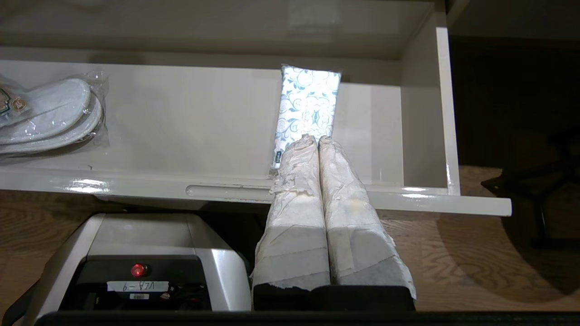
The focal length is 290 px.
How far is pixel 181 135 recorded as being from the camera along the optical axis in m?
0.540

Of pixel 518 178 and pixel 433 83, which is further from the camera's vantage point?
pixel 518 178

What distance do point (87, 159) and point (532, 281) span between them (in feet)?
4.030

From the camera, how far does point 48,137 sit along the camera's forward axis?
19.91 inches

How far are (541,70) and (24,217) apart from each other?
71.91 inches

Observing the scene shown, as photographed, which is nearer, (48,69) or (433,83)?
(433,83)

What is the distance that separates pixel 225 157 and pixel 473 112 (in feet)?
2.935

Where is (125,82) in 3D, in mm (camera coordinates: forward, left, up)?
(566, 323, 161)

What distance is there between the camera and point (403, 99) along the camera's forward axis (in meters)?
0.535

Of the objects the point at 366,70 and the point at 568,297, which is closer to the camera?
the point at 366,70

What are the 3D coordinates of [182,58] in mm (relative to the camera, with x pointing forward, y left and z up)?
(575, 213, 210)

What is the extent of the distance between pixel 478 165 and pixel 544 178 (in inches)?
9.29

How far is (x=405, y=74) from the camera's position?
1.737 feet

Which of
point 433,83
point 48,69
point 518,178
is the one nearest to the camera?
point 433,83

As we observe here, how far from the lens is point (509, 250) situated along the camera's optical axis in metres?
0.891

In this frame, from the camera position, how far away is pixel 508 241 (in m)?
0.897

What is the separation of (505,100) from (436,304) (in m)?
0.730

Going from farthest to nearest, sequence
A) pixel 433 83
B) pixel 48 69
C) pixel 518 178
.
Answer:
pixel 518 178
pixel 48 69
pixel 433 83

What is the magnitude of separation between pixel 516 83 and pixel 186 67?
1110 millimetres

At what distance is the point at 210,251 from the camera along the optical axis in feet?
2.059

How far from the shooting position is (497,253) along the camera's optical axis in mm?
886

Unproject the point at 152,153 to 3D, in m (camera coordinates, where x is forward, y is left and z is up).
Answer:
(0.533, 0.253, 0.020)

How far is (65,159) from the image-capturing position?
0.534 meters
